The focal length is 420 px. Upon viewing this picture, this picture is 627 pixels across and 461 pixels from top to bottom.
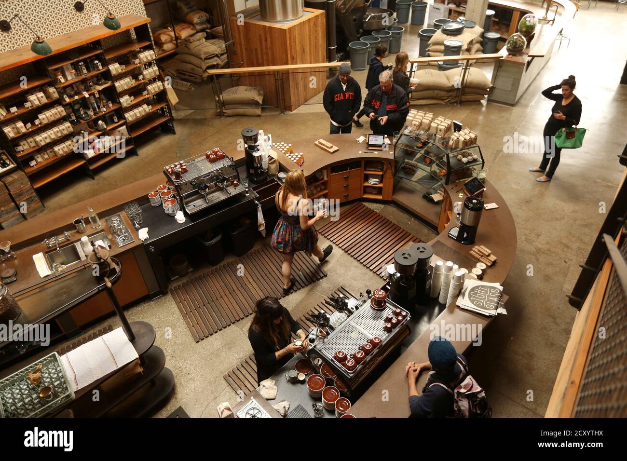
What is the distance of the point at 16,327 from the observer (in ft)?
9.81

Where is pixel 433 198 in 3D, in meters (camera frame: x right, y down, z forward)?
(1.92, -0.51, 6.77)

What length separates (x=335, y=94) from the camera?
275 inches

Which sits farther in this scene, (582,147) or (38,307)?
(582,147)

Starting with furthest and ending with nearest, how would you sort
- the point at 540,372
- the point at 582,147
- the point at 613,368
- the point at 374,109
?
1. the point at 582,147
2. the point at 374,109
3. the point at 540,372
4. the point at 613,368

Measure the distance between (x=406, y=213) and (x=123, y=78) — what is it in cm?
599

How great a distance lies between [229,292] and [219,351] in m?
0.93

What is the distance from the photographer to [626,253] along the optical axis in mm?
2344

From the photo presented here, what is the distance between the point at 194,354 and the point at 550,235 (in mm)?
5357

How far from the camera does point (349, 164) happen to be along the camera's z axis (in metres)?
6.78

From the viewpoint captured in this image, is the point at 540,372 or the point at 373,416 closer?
the point at 373,416

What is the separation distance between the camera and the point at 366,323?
384cm

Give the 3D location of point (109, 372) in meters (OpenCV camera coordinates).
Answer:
(-1.84, 1.28, 3.80)

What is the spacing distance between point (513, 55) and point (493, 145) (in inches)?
96.0

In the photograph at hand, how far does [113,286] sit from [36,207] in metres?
3.16

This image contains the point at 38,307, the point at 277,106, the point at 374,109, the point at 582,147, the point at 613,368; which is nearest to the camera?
the point at 613,368

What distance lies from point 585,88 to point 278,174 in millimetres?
8105

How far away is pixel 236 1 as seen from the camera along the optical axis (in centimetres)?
945

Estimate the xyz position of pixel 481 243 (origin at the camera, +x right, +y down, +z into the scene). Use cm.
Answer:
(193, 15, 486)

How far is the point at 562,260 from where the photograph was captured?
597 cm

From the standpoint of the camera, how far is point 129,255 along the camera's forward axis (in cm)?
518

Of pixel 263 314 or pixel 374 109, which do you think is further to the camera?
pixel 374 109

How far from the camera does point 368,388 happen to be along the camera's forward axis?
374cm
